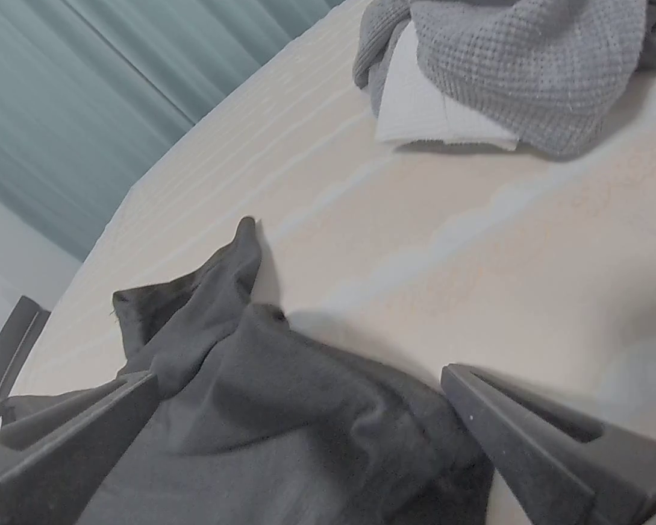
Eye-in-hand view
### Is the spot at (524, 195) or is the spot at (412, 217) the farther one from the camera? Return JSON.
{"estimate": "spot at (412, 217)"}

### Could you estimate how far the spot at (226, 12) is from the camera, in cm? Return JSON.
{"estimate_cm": 92.1}

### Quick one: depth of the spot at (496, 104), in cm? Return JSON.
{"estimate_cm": 10.3}

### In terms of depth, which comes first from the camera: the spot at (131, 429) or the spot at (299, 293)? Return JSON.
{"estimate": "spot at (131, 429)"}

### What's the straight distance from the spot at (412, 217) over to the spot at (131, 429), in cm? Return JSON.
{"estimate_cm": 13.5}

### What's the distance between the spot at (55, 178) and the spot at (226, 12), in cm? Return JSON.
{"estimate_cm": 146.9}

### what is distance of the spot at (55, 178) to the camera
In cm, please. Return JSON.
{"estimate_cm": 143.0}

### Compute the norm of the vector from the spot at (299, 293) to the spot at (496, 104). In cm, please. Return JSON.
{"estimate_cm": 12.3}

